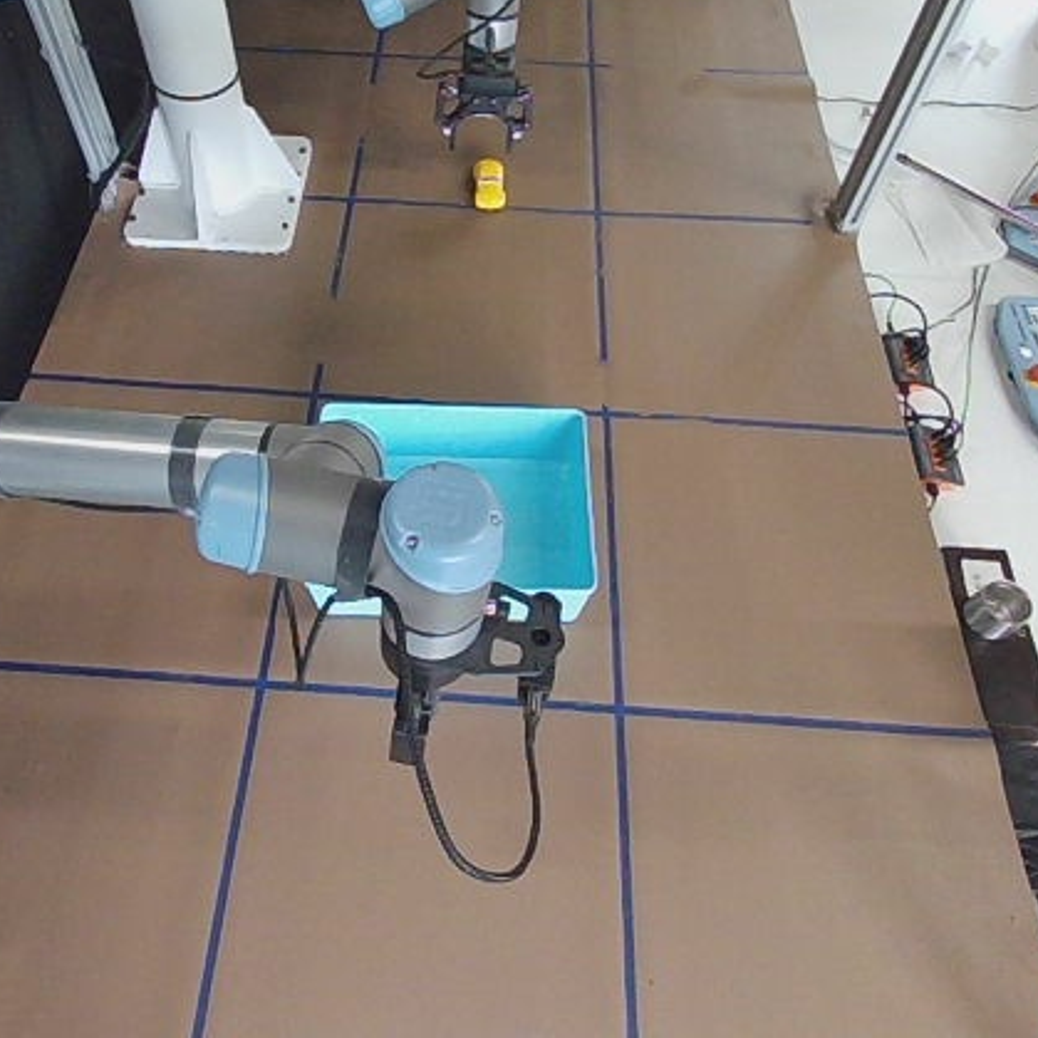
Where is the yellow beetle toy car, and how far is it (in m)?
(489, 172), 1.474 m
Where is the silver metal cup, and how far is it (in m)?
(992, 610), 1.083 m
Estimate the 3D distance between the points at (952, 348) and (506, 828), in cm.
104.2
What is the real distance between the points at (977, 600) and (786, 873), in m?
0.420
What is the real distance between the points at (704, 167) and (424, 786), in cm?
109.2
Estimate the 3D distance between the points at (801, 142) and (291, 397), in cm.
99.0
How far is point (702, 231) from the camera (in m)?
1.449
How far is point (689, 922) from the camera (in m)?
0.890
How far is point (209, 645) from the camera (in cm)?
105.1
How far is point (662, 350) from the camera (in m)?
1.303
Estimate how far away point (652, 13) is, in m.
1.796
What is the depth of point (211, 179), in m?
1.376
